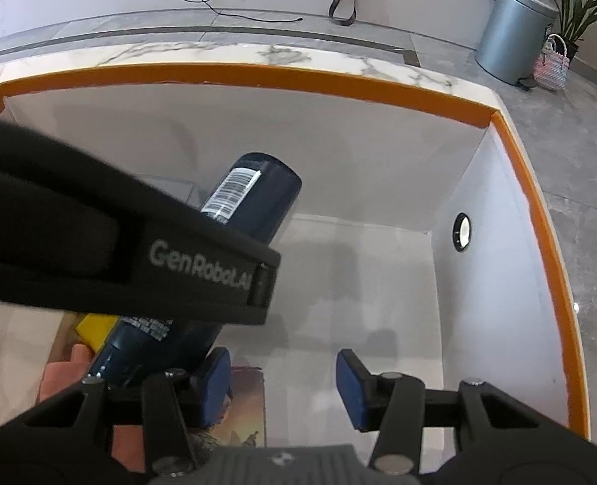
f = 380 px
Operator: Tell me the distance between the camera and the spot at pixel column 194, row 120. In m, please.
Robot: 0.187 meters
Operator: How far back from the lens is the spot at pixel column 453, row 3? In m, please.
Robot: 1.191 meters
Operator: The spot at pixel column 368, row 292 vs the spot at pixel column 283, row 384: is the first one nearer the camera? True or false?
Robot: false
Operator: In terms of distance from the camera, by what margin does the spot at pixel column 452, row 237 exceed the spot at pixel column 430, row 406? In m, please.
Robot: 0.133 meters
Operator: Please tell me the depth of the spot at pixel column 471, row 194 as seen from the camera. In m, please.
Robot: 0.193 meters
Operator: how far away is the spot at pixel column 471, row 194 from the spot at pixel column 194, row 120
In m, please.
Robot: 0.155 meters
